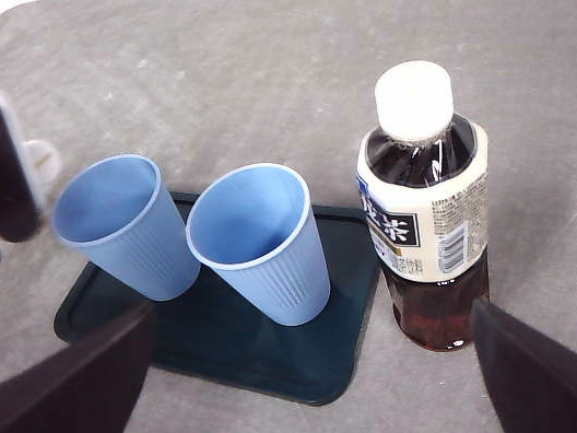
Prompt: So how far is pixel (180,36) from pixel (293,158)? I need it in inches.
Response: Around 12.7 inches, point to point.

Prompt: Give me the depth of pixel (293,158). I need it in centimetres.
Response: Roughly 48.8 centimetres.

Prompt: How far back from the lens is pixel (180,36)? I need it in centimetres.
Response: Roughly 69.2 centimetres.

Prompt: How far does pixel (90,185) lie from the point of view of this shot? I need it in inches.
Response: About 15.2 inches from the camera.

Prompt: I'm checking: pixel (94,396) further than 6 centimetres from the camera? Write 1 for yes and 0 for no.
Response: 1

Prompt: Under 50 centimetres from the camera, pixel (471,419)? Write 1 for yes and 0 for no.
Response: 1

